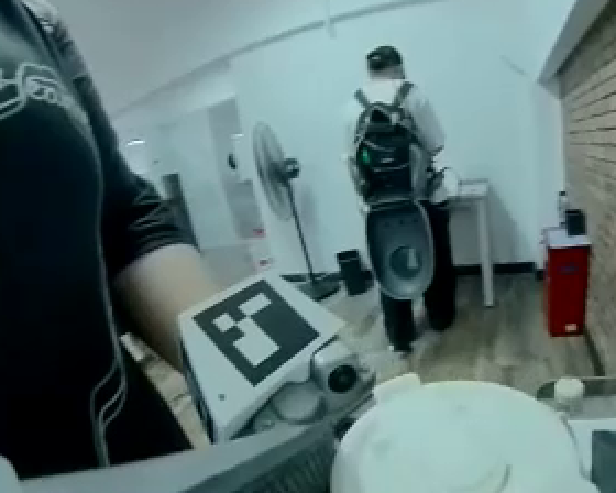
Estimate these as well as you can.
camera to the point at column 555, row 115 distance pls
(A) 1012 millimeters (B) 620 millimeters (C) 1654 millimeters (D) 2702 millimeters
(C)
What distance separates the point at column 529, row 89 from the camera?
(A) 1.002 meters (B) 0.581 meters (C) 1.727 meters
(C)
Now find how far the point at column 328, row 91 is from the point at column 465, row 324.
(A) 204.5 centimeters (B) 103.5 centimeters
(A)
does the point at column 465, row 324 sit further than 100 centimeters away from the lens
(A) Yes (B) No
(A)
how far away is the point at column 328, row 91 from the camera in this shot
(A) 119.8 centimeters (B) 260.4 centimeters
(B)
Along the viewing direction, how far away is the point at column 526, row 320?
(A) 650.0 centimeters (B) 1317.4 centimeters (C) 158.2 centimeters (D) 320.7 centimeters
(C)
